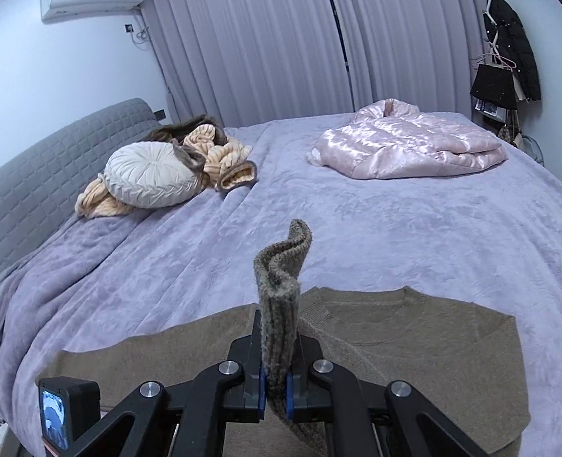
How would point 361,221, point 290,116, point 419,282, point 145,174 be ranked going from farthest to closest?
point 290,116 > point 145,174 > point 361,221 > point 419,282

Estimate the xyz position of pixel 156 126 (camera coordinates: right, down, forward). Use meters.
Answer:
(-0.830, -0.712, 1.482)

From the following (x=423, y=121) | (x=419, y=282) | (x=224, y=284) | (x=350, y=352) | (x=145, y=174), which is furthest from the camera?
(x=423, y=121)

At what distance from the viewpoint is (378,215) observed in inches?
18.83

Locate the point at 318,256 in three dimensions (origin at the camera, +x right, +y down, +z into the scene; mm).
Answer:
(64, 48, 428)

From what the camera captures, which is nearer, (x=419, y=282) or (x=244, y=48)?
(x=419, y=282)

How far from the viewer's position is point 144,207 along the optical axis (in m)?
0.727

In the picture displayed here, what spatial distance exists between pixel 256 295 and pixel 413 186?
44.1cm

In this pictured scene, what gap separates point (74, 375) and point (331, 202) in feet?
2.099

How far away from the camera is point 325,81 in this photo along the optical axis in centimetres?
147.0

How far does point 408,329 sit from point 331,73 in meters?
1.634

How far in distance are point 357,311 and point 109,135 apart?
146.1cm

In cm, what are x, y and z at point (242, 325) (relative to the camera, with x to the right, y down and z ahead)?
(-5.5, 13.7, 34.0)

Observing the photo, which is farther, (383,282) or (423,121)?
(423,121)

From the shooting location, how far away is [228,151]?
83.0cm

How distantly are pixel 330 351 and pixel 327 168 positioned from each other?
58.1 centimetres

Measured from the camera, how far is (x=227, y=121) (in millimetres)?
1821

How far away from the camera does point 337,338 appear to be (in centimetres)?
29.2

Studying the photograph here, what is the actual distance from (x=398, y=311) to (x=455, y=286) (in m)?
0.107

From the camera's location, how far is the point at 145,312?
1.315 ft

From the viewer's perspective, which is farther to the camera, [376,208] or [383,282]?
[376,208]

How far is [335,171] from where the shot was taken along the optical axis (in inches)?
28.61

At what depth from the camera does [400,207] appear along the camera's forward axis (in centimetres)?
48.3
